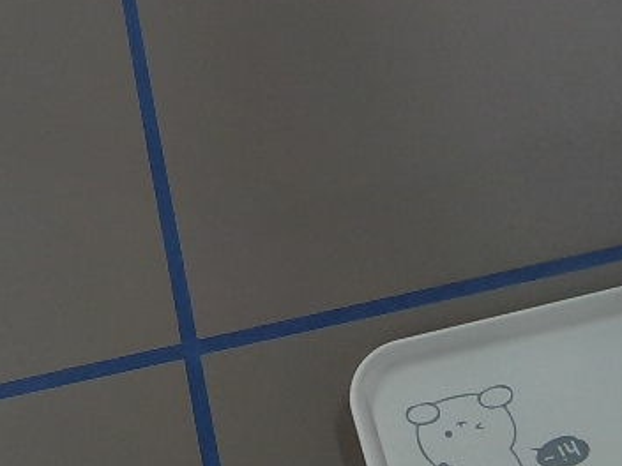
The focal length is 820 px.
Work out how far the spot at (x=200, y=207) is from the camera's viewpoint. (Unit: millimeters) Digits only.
529
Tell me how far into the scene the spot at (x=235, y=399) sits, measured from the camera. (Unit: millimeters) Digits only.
465
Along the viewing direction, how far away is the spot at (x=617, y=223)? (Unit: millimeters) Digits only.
510
